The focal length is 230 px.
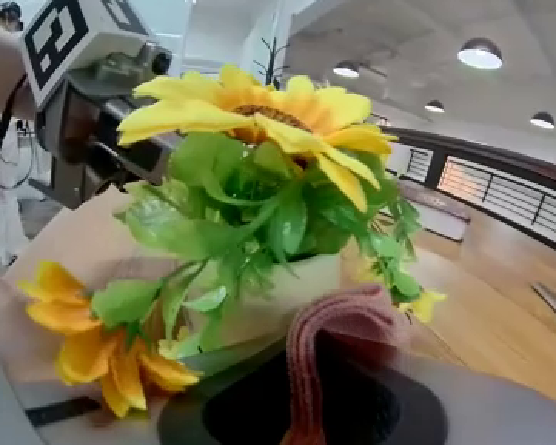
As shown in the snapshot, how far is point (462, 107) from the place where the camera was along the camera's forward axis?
161.77 inches

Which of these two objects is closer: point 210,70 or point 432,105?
point 210,70

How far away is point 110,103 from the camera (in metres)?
0.117

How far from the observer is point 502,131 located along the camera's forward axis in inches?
137.24

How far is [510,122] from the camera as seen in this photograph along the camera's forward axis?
323.9 centimetres

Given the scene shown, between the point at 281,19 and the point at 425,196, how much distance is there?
8.481 feet

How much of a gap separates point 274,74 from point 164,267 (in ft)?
7.876

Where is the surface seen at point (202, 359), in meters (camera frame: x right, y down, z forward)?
(-0.030, 0.052, 0.081)

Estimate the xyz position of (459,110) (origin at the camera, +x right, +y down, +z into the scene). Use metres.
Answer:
(4.252, -2.741, 4.218)

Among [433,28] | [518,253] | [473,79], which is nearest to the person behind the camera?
[518,253]

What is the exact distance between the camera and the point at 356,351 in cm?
7.8

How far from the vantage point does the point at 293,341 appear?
9.1cm

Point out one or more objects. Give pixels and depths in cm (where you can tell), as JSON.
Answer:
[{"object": "pale pot", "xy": [288, 294]}, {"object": "pinkish-red cloth", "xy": [310, 410], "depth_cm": 8.5}]

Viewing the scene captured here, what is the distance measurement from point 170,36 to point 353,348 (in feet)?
8.900

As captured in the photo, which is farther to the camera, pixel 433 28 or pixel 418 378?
pixel 433 28

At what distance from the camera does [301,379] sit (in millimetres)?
86

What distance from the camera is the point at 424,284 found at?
22.7 centimetres

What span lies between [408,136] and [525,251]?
0.766 metres
